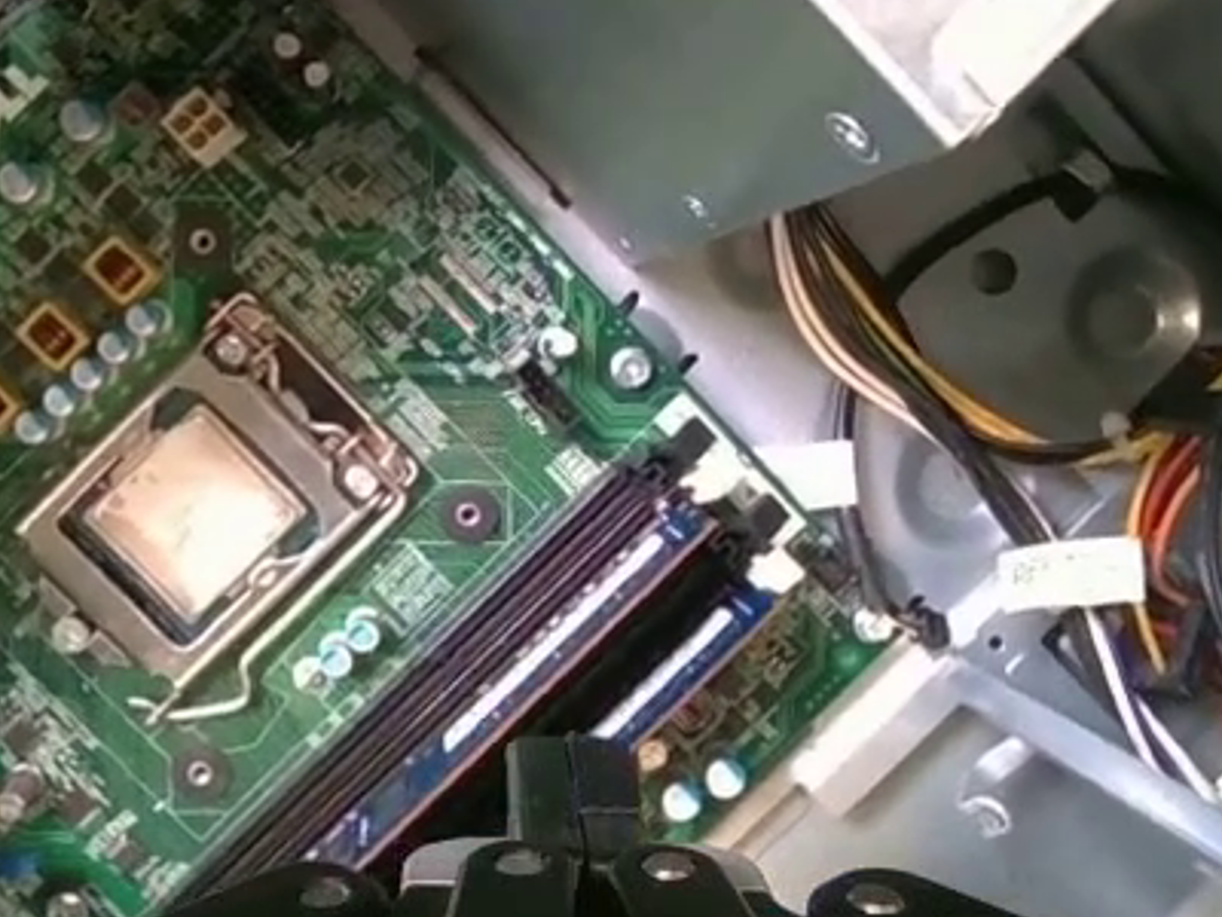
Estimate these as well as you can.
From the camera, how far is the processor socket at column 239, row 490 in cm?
23 cm
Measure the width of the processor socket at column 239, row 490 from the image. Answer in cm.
7 cm
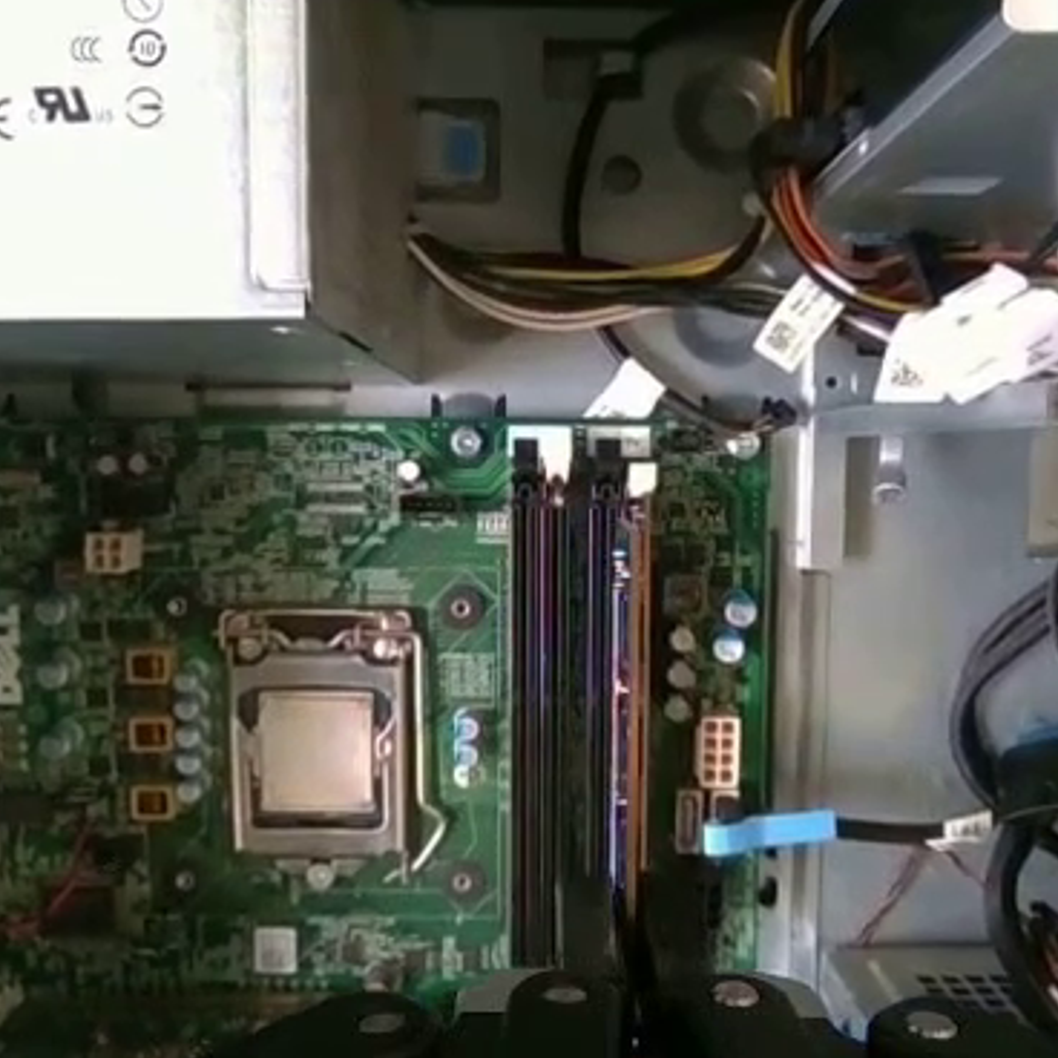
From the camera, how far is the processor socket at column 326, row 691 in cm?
30 cm
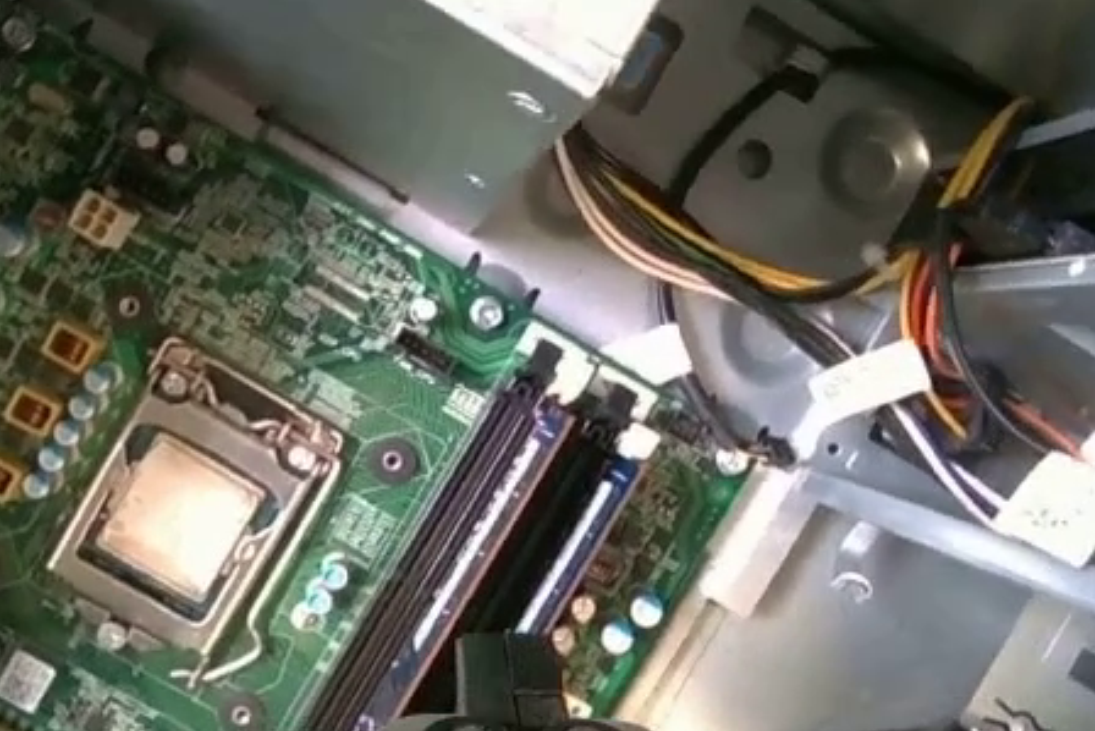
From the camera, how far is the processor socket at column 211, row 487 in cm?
23 cm
